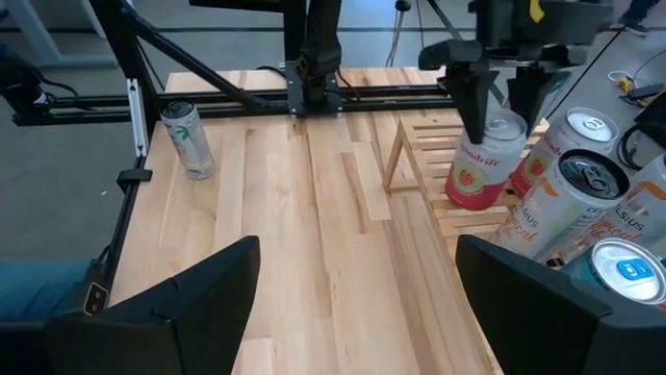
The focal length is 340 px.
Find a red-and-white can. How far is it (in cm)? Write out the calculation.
Pixel: (484, 163)
Opposite edges: (461, 207), (509, 111)
Size in pixels = sqrt((509 - 461)^2 + (207 - 111)^2) = 107 px
Actual size: about 12.6 cm
Distance from the camera = focal length * actual size / size in pixels = 340 * 12.6 / 107 = 40.0 cm
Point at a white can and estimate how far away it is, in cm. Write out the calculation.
Pixel: (581, 186)
Opposite edges: (536, 184), (580, 228)
Size in pixels = sqrt((580 - 536)^2 + (228 - 184)^2) = 62 px
Actual size: about 5.2 cm
Distance from the camera = focal length * actual size / size in pixels = 340 * 5.2 / 62 = 28.5 cm
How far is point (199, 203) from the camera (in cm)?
62.3
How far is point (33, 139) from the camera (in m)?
1.817
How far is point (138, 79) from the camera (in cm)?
67.2
